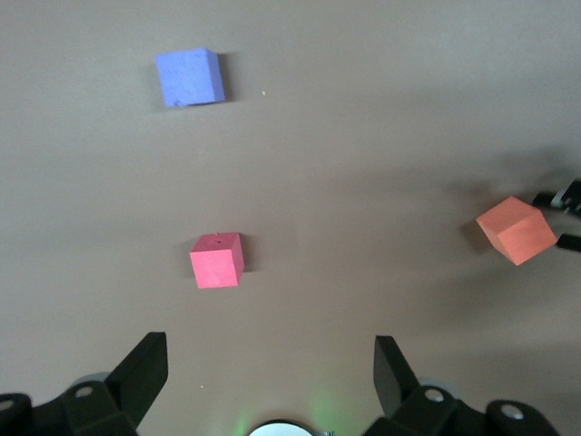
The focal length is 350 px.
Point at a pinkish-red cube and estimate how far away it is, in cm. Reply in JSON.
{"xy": [216, 258], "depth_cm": 49.1}
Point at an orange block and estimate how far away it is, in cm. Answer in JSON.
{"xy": [517, 231], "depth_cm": 46.2}
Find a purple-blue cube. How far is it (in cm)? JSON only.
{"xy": [191, 77], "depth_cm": 40.8}
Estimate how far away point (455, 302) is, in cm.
57.4
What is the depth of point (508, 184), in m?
0.503
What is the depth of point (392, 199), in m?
0.514
